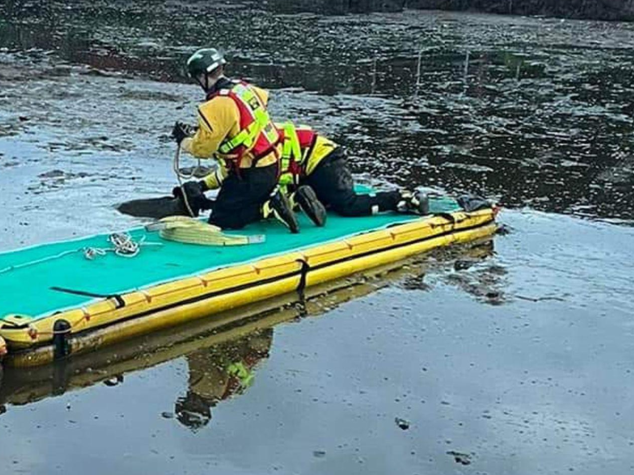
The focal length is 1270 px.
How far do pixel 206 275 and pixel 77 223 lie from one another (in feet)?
8.81

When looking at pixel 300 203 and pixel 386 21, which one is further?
pixel 386 21

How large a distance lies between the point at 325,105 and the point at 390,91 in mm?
2138

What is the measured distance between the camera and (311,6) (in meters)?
41.7

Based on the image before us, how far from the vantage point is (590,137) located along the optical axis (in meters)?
16.1

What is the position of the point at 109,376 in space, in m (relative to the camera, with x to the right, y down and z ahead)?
(-1.16, 0.78, 7.13)

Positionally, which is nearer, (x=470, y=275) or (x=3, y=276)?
(x=3, y=276)

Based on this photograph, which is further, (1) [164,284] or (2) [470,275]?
(2) [470,275]

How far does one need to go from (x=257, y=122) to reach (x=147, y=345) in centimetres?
205

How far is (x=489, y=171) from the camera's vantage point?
45.1 ft

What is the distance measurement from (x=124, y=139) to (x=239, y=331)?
23.7 ft

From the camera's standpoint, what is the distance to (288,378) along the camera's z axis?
23.7 ft

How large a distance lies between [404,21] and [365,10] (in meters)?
4.98

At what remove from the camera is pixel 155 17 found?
3516cm

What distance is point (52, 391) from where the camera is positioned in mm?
6876

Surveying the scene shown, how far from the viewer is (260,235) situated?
9.09m

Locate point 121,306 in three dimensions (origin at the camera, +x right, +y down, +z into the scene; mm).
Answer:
(-1146, 407, 7440)

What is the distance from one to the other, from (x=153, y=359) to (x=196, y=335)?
19.4 inches

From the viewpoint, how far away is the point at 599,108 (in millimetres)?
18804

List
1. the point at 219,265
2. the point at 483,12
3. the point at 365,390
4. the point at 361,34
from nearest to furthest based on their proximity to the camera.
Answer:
1. the point at 365,390
2. the point at 219,265
3. the point at 361,34
4. the point at 483,12

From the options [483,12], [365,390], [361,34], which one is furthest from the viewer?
[483,12]

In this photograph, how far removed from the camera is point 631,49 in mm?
28494

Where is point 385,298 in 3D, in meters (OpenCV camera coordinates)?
(0.48, 0.43, 8.84)
